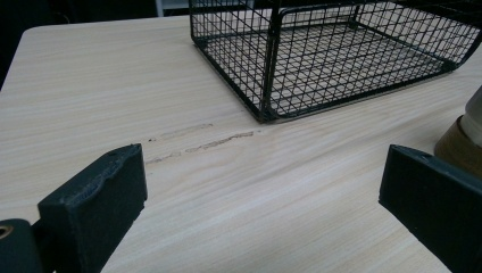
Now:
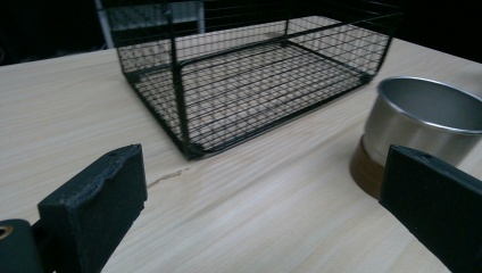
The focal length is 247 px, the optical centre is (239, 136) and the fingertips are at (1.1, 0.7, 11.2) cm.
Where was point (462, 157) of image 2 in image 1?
out of view
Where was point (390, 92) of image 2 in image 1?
out of view
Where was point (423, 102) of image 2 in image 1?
out of view
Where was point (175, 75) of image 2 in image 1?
[273, 24]
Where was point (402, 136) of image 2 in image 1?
out of view
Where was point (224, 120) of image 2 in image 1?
[298, 88]
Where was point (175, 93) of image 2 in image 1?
[270, 44]
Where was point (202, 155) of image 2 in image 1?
[275, 119]
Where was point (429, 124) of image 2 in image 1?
out of view
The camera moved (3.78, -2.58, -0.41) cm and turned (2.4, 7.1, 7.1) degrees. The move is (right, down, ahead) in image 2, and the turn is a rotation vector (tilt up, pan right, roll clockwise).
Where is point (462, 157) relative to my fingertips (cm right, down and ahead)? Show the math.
Same point in image 1: out of view, so can't triangulate
Depth by eye ≈ 16.3 cm
Right of the camera = (x − centre x) × depth / focal length = (462 − 239) × 16.3 / 247 = 14.7 cm
Down from the camera = (y − centre y) × depth / focal length = (157 − 136) × 16.3 / 247 = 1.4 cm
From the fingertips = (right, down, depth) − fingertips = (14.7, 1.4, 16.3) − (1.1, 0.7, 11.2) = (13.6, 0.7, 5.1) cm
If I closed now, would that point be between the fingertips? no
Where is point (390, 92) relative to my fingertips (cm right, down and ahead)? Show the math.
Same point in image 1: out of view, so can't triangulate
Depth by eye ≈ 20.7 cm
Right of the camera = (x − centre x) × depth / focal length = (390 − 239) × 20.7 / 247 = 12.7 cm
Down from the camera = (y − centre y) × depth / focal length = (92 − 136) × 20.7 / 247 = -3.7 cm
From the fingertips = (right, down, depth) − fingertips = (12.7, -3.7, 20.7) − (1.1, 0.7, 11.2) = (11.6, -4.4, 9.5) cm
If I closed now, would that point be between the fingertips? no
